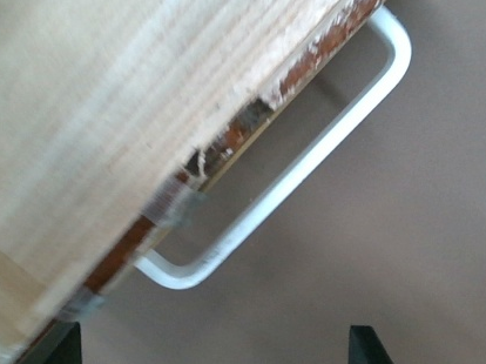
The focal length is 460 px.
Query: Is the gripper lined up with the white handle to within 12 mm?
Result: Nope.
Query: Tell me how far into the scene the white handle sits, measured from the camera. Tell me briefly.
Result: Somewhere near 229 mm.
